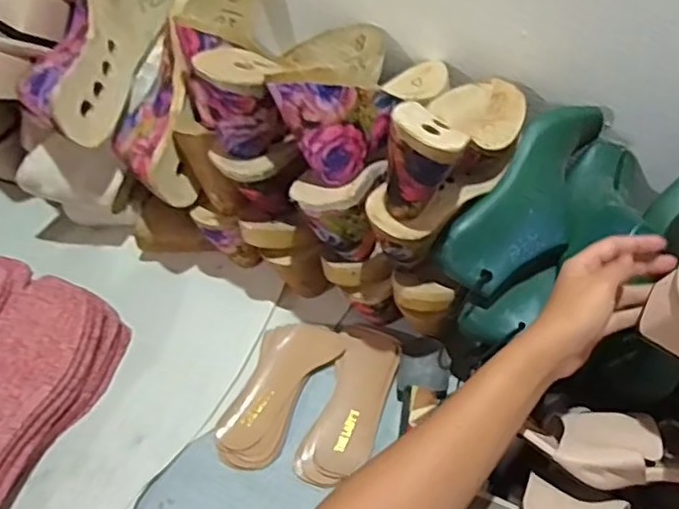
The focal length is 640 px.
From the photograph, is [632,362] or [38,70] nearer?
[632,362]

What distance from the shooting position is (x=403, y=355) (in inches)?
26.18

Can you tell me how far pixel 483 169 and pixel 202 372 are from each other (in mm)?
355

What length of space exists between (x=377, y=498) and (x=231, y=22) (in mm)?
538

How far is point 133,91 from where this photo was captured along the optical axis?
725 mm

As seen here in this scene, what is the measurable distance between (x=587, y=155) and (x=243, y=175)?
13.37 inches

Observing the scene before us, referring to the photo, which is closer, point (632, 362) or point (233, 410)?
point (632, 362)

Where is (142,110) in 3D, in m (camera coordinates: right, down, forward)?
(-0.181, -0.130, 0.702)

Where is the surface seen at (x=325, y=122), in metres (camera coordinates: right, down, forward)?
(-0.005, -0.098, 0.539)

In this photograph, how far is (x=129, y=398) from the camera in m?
0.69

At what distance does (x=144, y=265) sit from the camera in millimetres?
775

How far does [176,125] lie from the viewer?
2.164 ft

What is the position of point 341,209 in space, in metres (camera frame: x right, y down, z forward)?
(0.006, -0.034, 0.564)

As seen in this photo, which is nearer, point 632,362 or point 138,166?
point 632,362

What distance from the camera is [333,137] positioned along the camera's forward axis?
0.55m

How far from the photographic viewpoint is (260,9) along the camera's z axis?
30.01 inches

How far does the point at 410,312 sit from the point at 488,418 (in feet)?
0.73

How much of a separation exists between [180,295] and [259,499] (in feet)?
0.83

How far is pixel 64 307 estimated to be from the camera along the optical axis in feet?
2.22

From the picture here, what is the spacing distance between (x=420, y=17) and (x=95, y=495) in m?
0.56

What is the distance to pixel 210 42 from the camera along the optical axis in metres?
0.63
